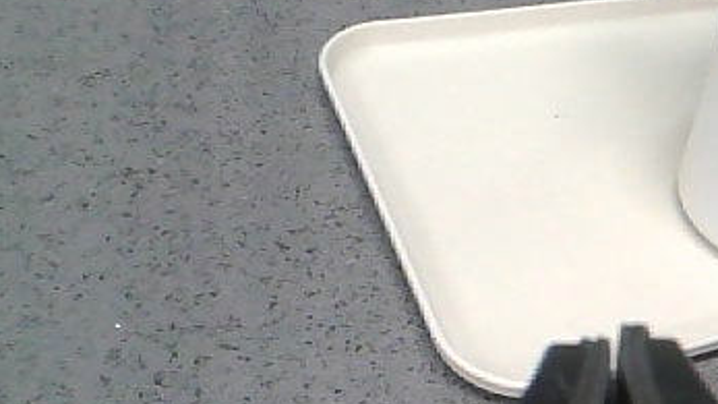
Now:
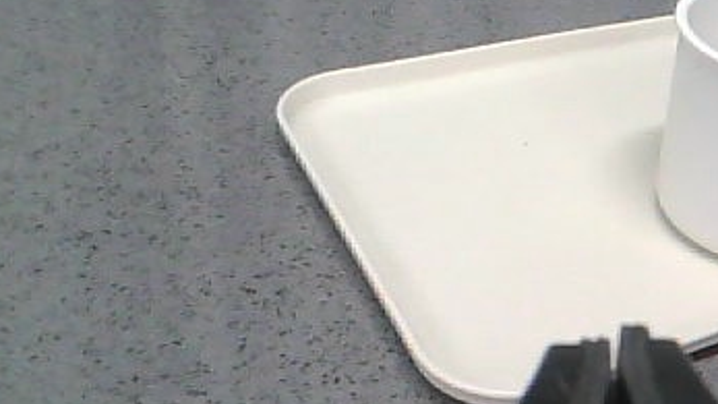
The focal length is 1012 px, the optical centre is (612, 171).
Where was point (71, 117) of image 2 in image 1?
[121, 42]
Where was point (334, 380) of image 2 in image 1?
[356, 347]
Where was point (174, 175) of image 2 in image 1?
[218, 115]
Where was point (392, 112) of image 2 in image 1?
[429, 68]
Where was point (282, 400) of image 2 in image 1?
[307, 363]
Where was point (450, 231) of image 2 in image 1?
[475, 202]
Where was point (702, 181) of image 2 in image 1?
out of view
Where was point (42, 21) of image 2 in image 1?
out of view
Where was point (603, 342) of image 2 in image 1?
on the gripper
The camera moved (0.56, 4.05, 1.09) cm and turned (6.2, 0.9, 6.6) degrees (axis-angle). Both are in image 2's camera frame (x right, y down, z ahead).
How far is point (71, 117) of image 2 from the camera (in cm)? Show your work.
Match in image 1: (121, 42)
Lens distortion: small
With the camera's turn undone = (121, 42) rotated by (-6.2, -0.9, -6.6) degrees = (98, 210)
Disparity in y = 210 - 117 = 93 px
Pixels from centre = 210 - 171 = 39 px
Depth = (focal length * move down - pixels from centre * move ahead) / disparity = (1012 * 4.05 - 39 * 1.09) / 93 = (4098.6 - 42.51) / 93 = 4056.09 / 93 = 43.6 cm
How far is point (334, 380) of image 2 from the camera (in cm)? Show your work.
Match in image 1: (356, 347)
Lens distortion: small
With the camera's turn undone = (356, 347) rotated by (-6.2, -0.9, -6.6) degrees = (361, 494)
Disparity in y = 494 - 380 = 114 px
Pixels from centre = 494 - 171 = 323 px
Depth = (focal length * move down - pixels from centre * move ahead) / disparity = (1012 * 4.05 - 323 * 1.09) / 114 = (4098.6 - 352.07) / 114 = 3746.53 / 114 = 32.9 cm
